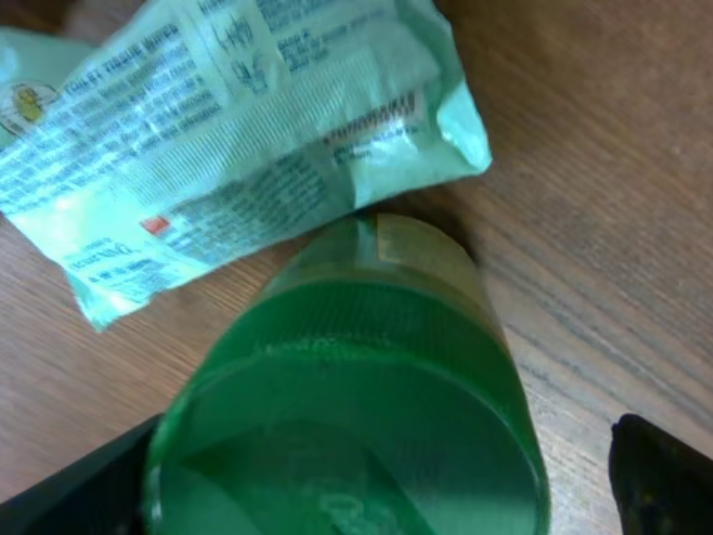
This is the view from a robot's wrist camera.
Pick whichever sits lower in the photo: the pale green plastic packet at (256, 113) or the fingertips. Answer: The fingertips are lower in the photo.
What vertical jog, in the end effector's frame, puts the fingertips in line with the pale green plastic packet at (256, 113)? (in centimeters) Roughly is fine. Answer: The gripper's vertical error to the pale green plastic packet at (256, 113), expressed in its own frame, is 6 centimeters up.
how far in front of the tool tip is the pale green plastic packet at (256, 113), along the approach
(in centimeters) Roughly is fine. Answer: The pale green plastic packet at (256, 113) is 3 centimeters ahead.
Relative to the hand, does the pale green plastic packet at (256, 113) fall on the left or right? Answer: Left, I think.
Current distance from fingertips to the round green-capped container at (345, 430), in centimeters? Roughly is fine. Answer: 3 centimeters away.
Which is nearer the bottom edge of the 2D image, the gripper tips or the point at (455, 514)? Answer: The point at (455, 514) is closer to the bottom edge than the gripper tips.
